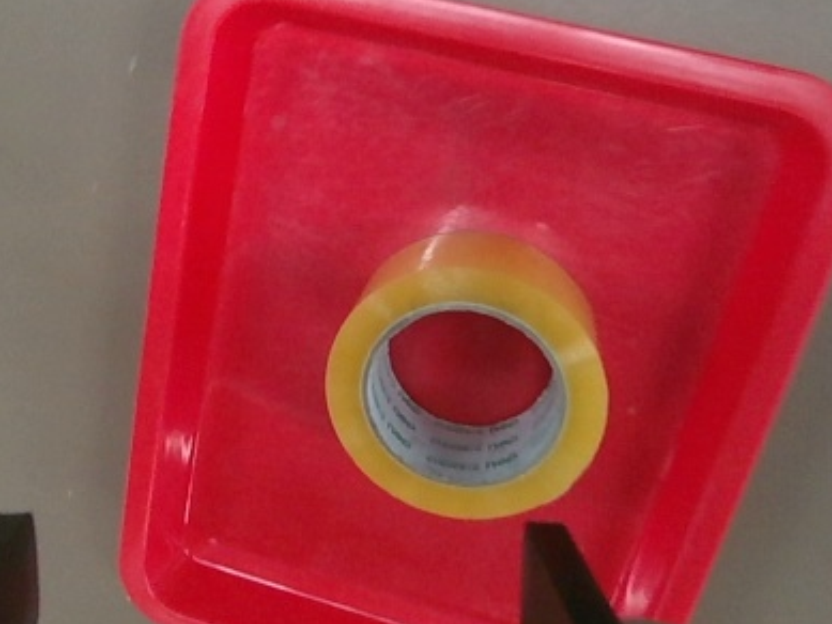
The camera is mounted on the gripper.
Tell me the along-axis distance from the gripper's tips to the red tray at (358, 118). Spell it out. Twenty centimetres.
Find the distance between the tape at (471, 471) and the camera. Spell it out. Thirty-five centimetres.
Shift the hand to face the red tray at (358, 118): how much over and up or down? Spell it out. Two centimetres right, nine centimetres up.
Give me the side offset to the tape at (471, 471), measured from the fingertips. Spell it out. Seven centimetres right.
